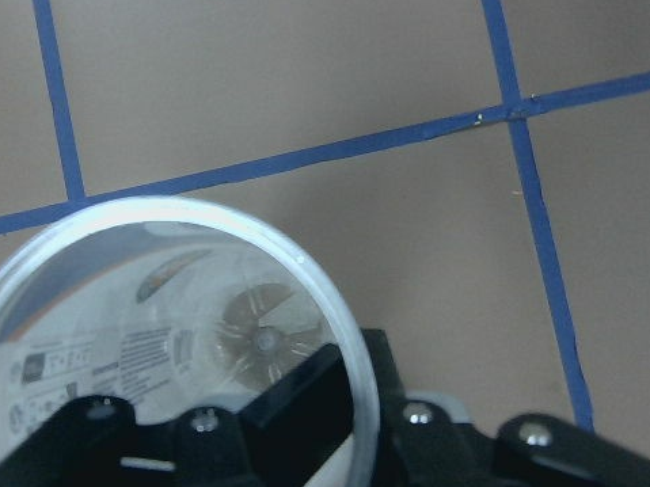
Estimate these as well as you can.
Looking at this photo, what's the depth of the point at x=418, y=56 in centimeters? 33.8 cm
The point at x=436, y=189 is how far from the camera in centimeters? 33.6 cm
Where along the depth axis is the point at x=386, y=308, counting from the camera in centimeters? 33.5 cm
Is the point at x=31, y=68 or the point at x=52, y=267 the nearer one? the point at x=52, y=267
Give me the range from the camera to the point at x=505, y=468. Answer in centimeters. 10.3 cm
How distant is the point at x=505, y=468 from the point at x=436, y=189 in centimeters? 24.3 cm
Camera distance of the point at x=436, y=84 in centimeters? 33.8 cm
